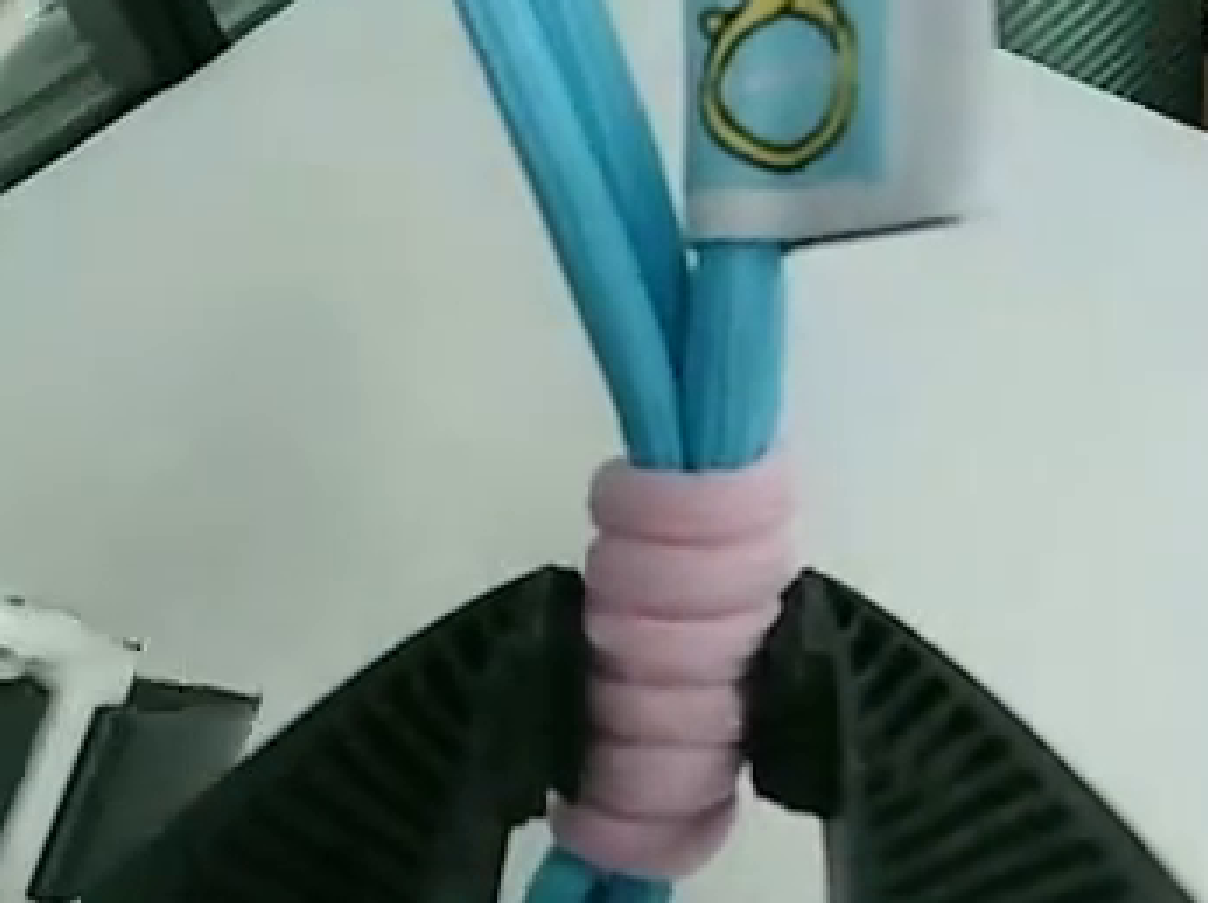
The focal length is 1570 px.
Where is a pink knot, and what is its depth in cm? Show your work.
Pixel: (691, 561)
Endpoints: (652, 876), (699, 473)
Size in pixels = sqrt((699 - 652)^2 + (876 - 473)^2) = 406 px
Physical size: about 3.4 cm
Depth = focal length * physical size / size in pixels = 1570 * 3.4 / 406 = 13.1 cm
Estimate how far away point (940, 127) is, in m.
0.114
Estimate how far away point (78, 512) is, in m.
0.508
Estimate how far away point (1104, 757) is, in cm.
40.7
